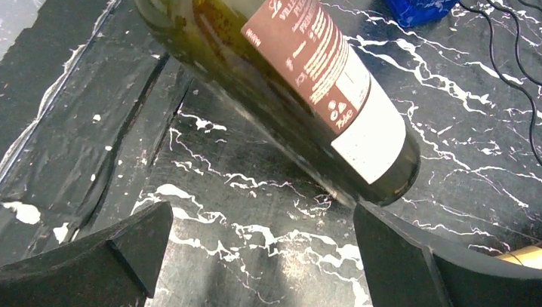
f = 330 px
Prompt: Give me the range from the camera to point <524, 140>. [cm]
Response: About 32.3 cm

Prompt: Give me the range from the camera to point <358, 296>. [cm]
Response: About 25.3 cm

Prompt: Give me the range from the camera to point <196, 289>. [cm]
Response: About 23.9 cm

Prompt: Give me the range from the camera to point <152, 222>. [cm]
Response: About 12.3 cm

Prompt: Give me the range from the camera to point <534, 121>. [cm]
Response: About 30.7 cm

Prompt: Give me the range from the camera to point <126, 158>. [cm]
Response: About 27.6 cm

